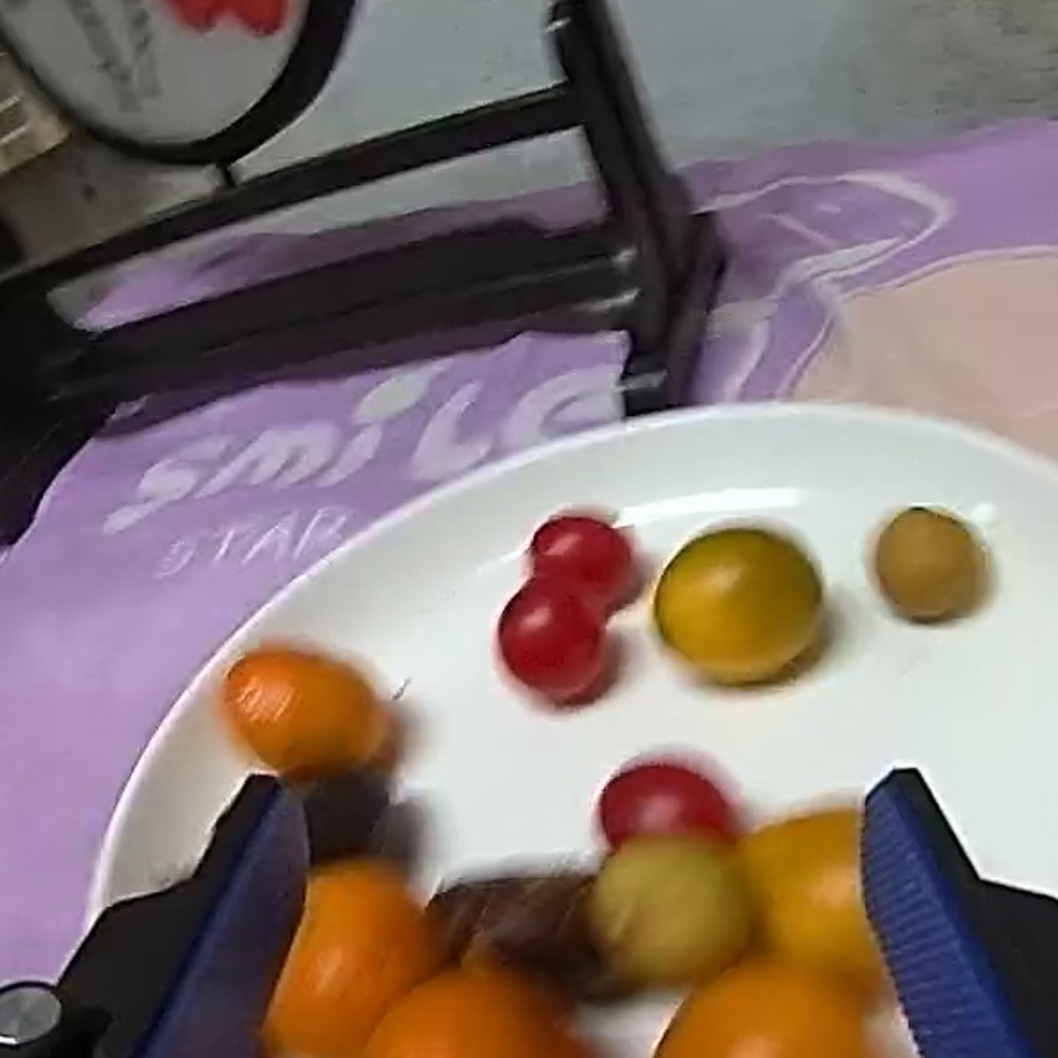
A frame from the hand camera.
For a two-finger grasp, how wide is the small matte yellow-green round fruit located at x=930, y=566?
Approximately 0.027 m.

